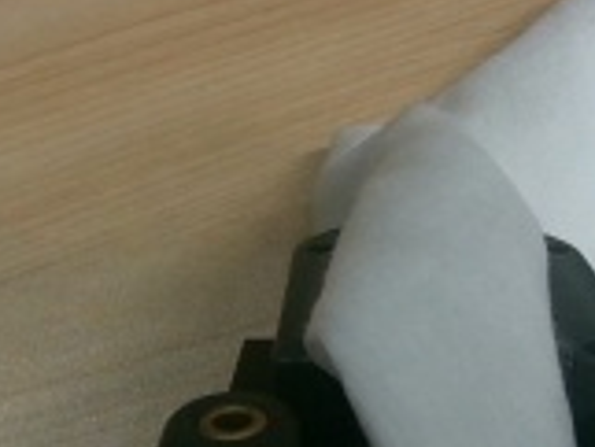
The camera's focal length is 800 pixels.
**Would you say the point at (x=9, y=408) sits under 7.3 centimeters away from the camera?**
Nope

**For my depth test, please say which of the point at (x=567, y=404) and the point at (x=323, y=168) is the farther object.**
The point at (x=323, y=168)

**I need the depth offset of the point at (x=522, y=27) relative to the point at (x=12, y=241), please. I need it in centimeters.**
Approx. 2.7 centimeters

